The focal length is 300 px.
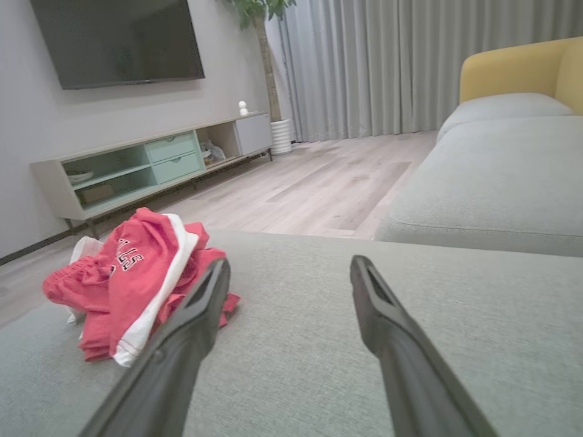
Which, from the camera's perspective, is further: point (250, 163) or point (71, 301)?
point (250, 163)

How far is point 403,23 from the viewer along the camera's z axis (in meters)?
3.083

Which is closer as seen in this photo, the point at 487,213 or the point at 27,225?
the point at 487,213

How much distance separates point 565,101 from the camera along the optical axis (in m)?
1.686

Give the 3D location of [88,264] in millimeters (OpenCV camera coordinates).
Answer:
(-227, 51, 326)

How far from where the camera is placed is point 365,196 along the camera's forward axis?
5.609 feet

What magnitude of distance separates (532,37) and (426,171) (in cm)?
290.5

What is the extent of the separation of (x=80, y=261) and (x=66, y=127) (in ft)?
6.858

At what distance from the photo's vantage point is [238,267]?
399 mm

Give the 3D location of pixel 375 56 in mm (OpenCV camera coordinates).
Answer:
(886, -1714, 3318)

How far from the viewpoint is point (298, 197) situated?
6.243 feet

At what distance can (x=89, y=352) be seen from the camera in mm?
277

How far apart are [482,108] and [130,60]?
231.1 centimetres

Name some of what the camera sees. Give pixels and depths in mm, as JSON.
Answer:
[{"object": "dark screen", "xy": [116, 39], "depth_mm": 2069}]

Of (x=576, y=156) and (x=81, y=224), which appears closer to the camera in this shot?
(x=576, y=156)

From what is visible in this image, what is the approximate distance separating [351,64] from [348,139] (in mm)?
806

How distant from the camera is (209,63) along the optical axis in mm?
2870

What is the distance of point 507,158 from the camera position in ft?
2.281
